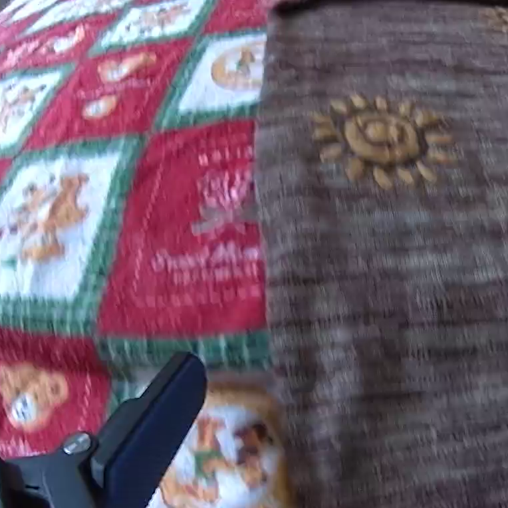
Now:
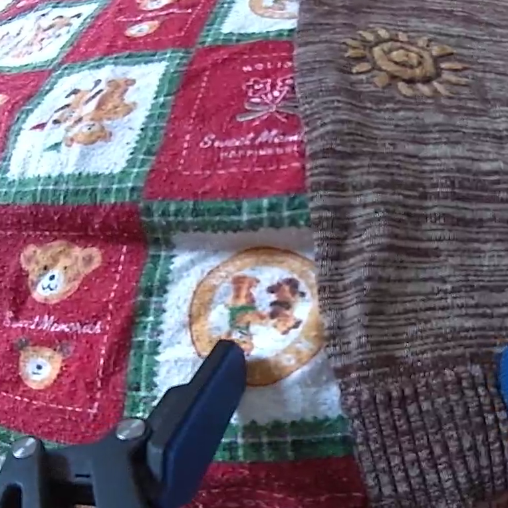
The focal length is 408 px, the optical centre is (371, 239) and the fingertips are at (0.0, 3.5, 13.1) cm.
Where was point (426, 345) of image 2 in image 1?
[406, 504]
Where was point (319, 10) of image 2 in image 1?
[285, 76]
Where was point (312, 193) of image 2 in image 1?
[272, 333]
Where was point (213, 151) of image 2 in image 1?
[166, 275]
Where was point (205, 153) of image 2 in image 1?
[158, 278]
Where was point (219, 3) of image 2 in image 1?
[179, 71]
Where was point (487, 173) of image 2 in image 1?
[483, 286]
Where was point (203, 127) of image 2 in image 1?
[156, 242]
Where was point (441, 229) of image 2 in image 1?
[425, 365]
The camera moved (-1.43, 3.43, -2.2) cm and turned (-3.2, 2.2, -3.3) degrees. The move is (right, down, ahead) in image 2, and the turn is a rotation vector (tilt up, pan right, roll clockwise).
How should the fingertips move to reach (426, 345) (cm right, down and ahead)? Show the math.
Same point in image 1: (406, 504)
Lens distortion: too large to triangulate
Estimated depth ≈ 11.6 cm
Right of the camera = (x − centre x) × depth ÷ focal length = (426 − 371) × 11.6 ÷ 408 = 1.6 cm
Down from the camera = (y − centre y) × depth ÷ focal length = (345 − 239) × 11.6 ÷ 408 = 3.0 cm
Offset = (right, down, depth) − fingertips = (1.6, 3.0, 11.6) − (0.0, 3.5, 13.1) = (1.6, -0.5, -1.5) cm
Would the fingertips close on that exact spot? yes
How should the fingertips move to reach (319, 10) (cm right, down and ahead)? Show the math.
Same point in image 1: (285, 76)
Lens distortion: significant, but it mostly cancels in the depth
With the camera's turn undone = (285, 76) rotated by (3.2, -2.2, 3.3) degrees = (277, 42)
Parallax in x = 277 − 319 = -42 px
Pixels from centre = 277 − 371 = -94 px
Depth = (focal length × move right − pixels from centre × move ahead) ÷ parallax = (408 × (-1.43) − (-94) × (-2.2)) ÷ (-42) = (-583.44 − 206.8) ÷ (-42) = -790.24 ÷ (-42) = 18.8 cm
Right of the camera ≈ -2.7 cm
Down from the camera ≈ -12.0 cm
Offset = (right, down, depth) − fingertips = (-2.7, -12.0, 18.8) − (0.0, 3.5, 13.1) = (-2.7, -15.5, 5.7) cm
Would the fingertips close on that exact spot? no
